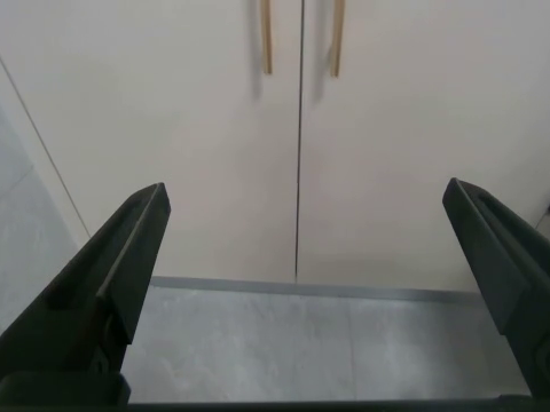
The spot at 330,243 is at a depth of 65.1cm.
The camera sees the spot at 488,63 at a depth of 42.9cm.
Measured from the camera, the farther of the spot at 437,66 and the spot at 221,166 is the spot at 221,166.
The camera sees the spot at 53,144 at a depth of 55.9cm.
The camera is separated from the spot at 87,196 by 62.4cm.
As far as I can tell, the spot at 50,224 is 63.5cm from the camera.
The distance separating the spot at 221,166 and the spot at 53,144 is roughly 25.9cm.
The straight-line distance between the spot at 437,66 and the spot at 488,63 is 5.9cm.
